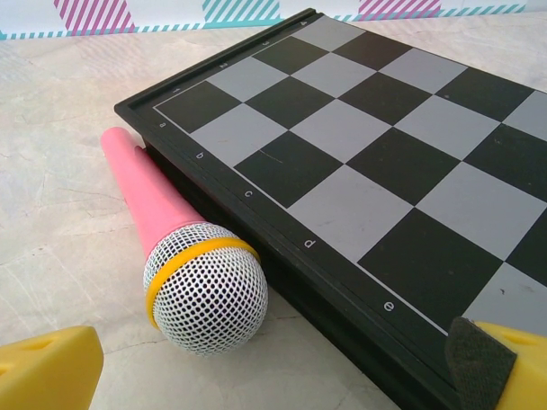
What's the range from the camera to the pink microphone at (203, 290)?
Depth: 13.0 cm.
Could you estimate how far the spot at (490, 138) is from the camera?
I'd say 18.0 cm.
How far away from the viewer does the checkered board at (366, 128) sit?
I'd estimate 19.2 cm.
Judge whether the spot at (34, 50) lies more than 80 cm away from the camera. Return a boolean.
false
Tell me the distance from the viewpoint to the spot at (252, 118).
Depth: 20.6 cm.
